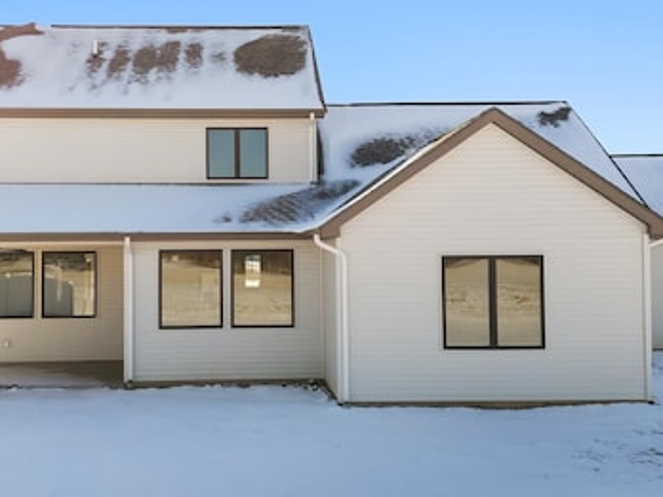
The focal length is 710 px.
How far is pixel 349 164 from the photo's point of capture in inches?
646

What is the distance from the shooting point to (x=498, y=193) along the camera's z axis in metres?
12.3

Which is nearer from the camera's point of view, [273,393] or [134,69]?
[273,393]

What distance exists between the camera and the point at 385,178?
12059 millimetres

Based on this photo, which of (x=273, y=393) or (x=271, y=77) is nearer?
(x=273, y=393)

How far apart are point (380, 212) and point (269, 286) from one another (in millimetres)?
3181

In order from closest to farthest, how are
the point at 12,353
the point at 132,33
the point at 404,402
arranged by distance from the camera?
the point at 404,402 → the point at 12,353 → the point at 132,33

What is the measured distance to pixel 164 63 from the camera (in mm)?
16796

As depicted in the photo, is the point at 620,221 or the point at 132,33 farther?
the point at 132,33

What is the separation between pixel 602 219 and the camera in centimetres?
1241

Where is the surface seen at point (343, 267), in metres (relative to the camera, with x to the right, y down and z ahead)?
(0.18, 0.31, 11.95)

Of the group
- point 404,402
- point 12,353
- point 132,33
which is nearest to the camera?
point 404,402

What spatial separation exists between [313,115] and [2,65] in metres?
7.52

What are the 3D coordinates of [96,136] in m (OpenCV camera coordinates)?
(-5.16, -2.46, 15.20)

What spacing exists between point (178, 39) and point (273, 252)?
7297 millimetres

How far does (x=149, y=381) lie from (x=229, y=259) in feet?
9.13

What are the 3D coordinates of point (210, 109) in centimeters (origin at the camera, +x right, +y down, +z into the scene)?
(-264, -302, 1527)

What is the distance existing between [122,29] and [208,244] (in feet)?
25.6

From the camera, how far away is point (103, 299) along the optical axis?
1560 cm

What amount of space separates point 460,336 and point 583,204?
3023 mm

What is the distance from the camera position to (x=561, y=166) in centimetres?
1225

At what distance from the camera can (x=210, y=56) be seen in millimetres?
17337

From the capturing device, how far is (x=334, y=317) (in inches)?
494
